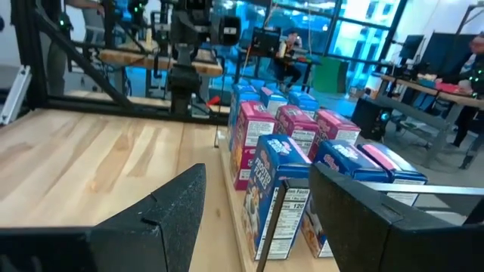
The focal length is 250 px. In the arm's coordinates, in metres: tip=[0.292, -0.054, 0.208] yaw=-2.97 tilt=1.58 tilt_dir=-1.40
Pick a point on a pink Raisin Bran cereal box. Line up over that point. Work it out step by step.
Pink Raisin Bran cereal box: at (255, 121)
Spot straight below the gripper: below the image
Error right in the image ~ 0.019 m
Error up in the image ~ 0.228 m
Image right, in the arm's axes = (cos(yaw), sin(yaw)) = (cos(-2.97), sin(-2.97)) = (-0.985, -0.171)
Image up, in the arm's axes = (-sin(yaw), cos(yaw)) = (0.171, -0.985)
Move = error right * image right + error up * image up = 0.019 * (-0.985, -0.171) + 0.228 * (0.171, -0.985) = (0.020, -0.228) m
New position = tip + move = (0.292, -0.054) + (0.020, -0.228) = (0.312, -0.282) m
Distance to move = sqrt(0.020**2 + (-0.228)**2) = 0.229 m
Lined up before moving (within 0.02 m)? 0.229 >= 0.02, so no
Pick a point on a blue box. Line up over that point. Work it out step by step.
Blue box: at (244, 94)
Spot straight below the gripper: below the image
Error right in the image ~ 0.003 m
Error up in the image ~ 0.353 m
Image right, in the arm's axes = (cos(yaw), sin(yaw)) = (cos(-2.97), sin(-2.97)) = (-0.985, -0.171)
Image up, in the arm's axes = (-sin(yaw), cos(yaw)) = (0.171, -0.985)
Move = error right * image right + error up * image up = 0.003 * (-0.985, -0.171) + 0.353 * (0.171, -0.985) = (0.057, -0.348) m
New position = tip + move = (0.292, -0.054) + (0.057, -0.348) = (0.349, -0.402) m
Distance to move = sqrt(0.057**2 + (-0.348)**2) = 0.353 m
Lined up before moving (within 0.02 m)? 0.353 >= 0.02, so no
